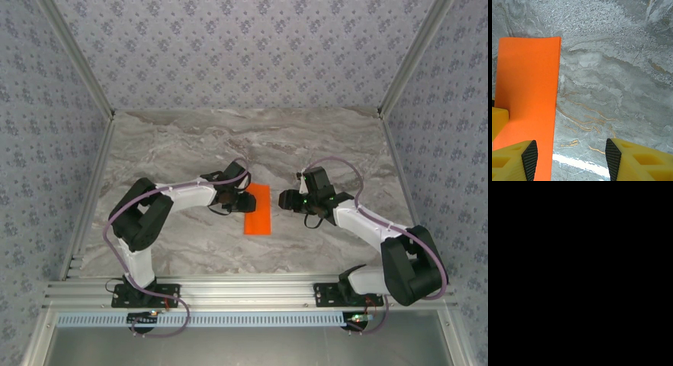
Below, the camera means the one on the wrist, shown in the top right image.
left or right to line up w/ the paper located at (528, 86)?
Left
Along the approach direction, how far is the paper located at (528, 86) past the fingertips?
9.9 cm
